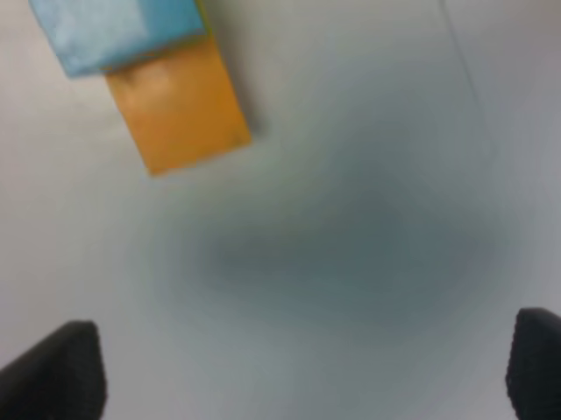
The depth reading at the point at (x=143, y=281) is 0.230 m.
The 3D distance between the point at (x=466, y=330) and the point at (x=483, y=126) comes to 0.099 m.
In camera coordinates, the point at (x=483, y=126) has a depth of 0.247 m.
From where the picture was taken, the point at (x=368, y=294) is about 0.250 m away.
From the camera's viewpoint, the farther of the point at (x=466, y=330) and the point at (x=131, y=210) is the point at (x=466, y=330).
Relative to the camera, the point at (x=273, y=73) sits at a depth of 0.229 m.
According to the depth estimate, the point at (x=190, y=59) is 0.206 m from the camera.
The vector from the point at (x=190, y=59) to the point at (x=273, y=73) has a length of 0.039 m.
